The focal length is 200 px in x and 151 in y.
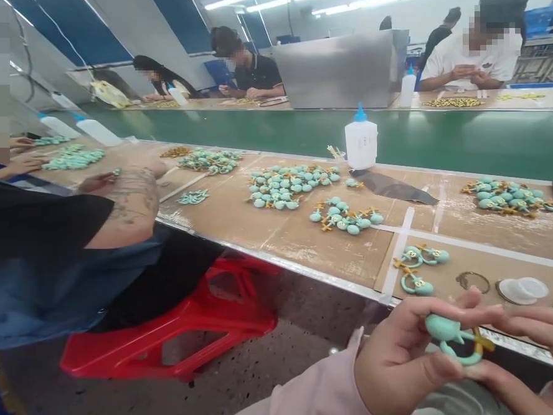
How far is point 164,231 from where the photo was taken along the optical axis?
0.603 meters

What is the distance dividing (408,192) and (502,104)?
863mm

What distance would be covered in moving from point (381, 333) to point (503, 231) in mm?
332

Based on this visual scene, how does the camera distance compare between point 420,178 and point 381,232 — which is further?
point 420,178

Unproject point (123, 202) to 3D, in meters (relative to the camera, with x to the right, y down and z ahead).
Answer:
(-0.259, -0.015, 0.450)

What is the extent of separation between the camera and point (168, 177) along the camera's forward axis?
0.825 m

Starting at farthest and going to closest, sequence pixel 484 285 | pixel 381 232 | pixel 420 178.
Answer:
pixel 420 178 → pixel 381 232 → pixel 484 285

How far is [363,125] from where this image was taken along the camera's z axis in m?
0.418

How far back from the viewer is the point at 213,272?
106.0 cm

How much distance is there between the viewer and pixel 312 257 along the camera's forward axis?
0.364 metres

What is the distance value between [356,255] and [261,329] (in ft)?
2.817

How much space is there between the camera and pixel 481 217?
28.7 centimetres

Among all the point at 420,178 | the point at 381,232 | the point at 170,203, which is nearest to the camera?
the point at 381,232

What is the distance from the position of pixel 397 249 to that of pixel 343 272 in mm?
107

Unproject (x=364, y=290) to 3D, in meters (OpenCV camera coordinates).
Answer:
(0.133, 0.170, 0.284)

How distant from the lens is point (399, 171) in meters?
0.449

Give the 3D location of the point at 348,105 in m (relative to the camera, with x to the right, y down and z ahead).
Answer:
(0.373, -0.726, 0.962)

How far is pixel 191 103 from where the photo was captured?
2.081m

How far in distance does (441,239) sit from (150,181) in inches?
24.60

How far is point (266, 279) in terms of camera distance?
44.37 inches

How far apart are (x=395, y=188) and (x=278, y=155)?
0.440 meters

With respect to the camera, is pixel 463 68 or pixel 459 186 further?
pixel 463 68
